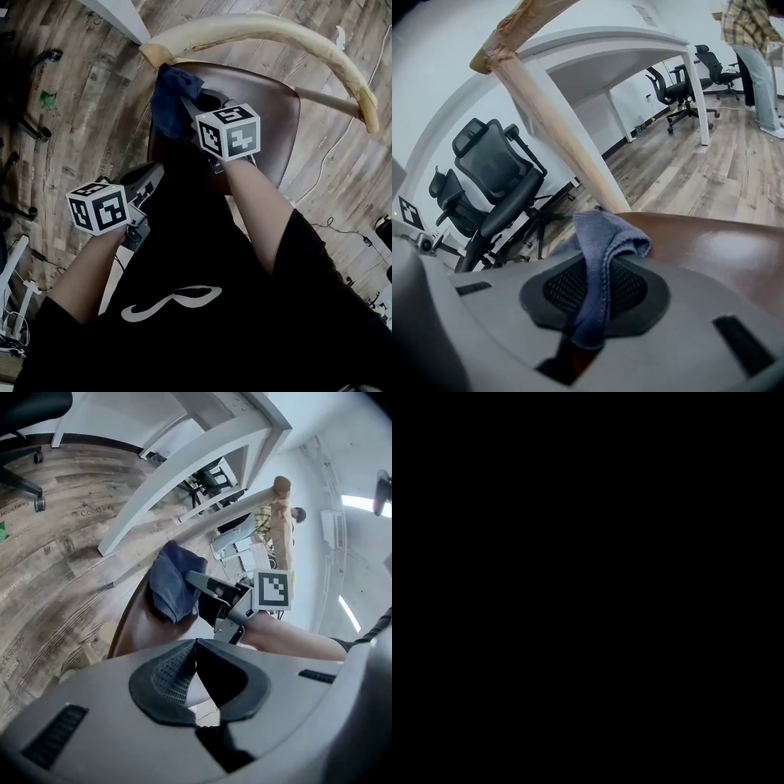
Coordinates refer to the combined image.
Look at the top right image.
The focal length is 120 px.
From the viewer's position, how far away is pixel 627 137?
4.354 feet

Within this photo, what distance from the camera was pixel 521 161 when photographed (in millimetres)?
891

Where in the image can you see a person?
(751, 38)

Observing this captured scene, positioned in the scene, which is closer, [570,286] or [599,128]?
[570,286]

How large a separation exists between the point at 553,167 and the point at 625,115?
109.4cm

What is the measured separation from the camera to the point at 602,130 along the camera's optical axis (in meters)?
1.215

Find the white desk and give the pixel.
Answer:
(613, 46)

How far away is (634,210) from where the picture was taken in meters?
0.642

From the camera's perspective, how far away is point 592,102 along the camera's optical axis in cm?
104.3

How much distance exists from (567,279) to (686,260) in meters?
0.098

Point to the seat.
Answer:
(743, 252)

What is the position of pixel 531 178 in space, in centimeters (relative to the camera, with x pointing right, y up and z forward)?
(-31.9, 10.0, 61.9)

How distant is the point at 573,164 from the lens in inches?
4.70

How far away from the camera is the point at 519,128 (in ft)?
2.948

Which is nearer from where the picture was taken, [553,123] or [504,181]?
[553,123]

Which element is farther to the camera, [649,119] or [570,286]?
[649,119]

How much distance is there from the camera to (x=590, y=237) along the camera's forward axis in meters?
0.094

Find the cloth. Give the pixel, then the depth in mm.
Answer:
(604, 243), 90 mm

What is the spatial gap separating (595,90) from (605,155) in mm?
717

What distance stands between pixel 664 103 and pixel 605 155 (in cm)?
90.8

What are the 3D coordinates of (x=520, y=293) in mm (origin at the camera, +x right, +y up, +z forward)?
(-33, -46, 42)
